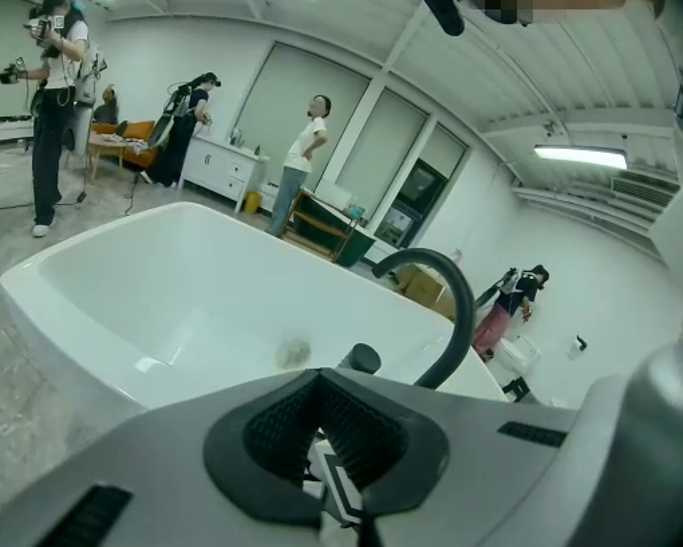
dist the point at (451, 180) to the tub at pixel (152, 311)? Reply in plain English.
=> As the crow flies, the point at (451, 180) to the tub at pixel (152, 311) is 3.88 m.
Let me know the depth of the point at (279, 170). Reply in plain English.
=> Seen from the camera, the point at (279, 170) lies at a depth of 2.73 m.
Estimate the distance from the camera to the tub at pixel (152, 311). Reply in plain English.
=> In camera coordinates, the tub at pixel (152, 311) has a depth of 0.51 m.
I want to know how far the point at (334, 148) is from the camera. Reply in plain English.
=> The camera is separated from the point at (334, 148) by 2.69 m.
